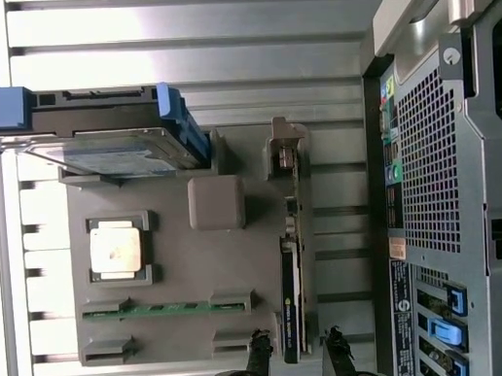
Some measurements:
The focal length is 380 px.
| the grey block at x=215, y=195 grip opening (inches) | 1.2 |
